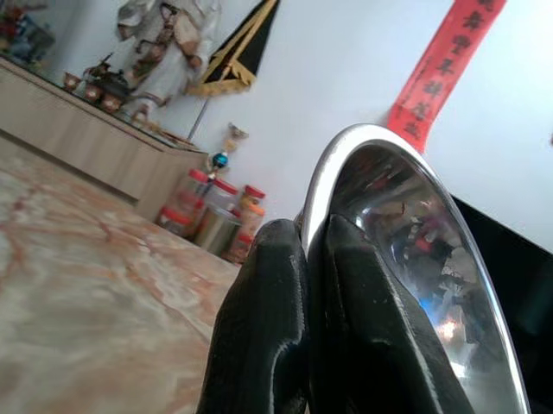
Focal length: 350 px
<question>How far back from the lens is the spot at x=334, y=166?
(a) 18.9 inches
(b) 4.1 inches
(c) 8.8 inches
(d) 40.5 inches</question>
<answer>b</answer>
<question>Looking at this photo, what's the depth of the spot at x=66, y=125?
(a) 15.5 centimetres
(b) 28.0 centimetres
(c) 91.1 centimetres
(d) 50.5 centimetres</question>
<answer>c</answer>
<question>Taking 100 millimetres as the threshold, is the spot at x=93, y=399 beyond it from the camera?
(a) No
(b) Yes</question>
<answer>b</answer>
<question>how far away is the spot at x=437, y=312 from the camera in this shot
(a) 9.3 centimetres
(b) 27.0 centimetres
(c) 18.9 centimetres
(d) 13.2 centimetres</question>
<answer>c</answer>
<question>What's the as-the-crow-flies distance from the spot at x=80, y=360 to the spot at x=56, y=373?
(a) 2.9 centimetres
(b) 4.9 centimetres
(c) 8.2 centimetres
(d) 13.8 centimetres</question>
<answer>a</answer>
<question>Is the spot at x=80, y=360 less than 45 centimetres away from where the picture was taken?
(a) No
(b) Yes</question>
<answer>b</answer>
